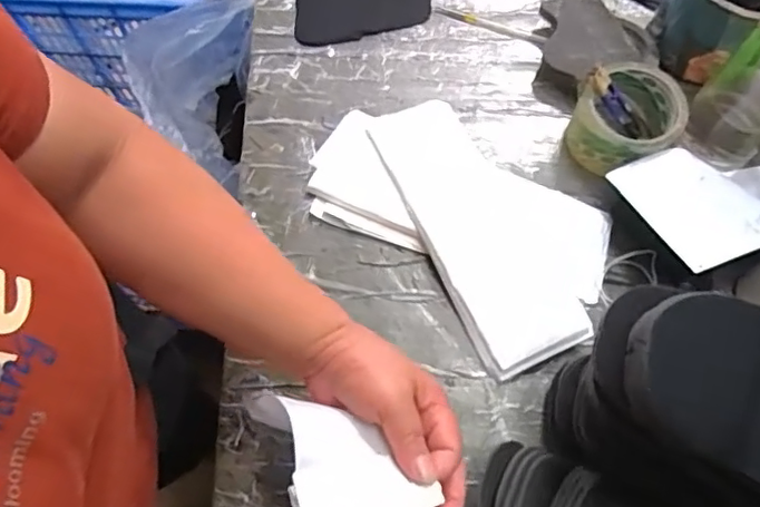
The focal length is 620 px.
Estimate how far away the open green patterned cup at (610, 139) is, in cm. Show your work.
Endpoints: (569, 120), (688, 120)
True size ≈ 11.1 cm
Apparent size = 688 - 569 = 119 px
Depth = focal length · true size / apparent size = 620 · 11.1 / 119 = 57.8 cm
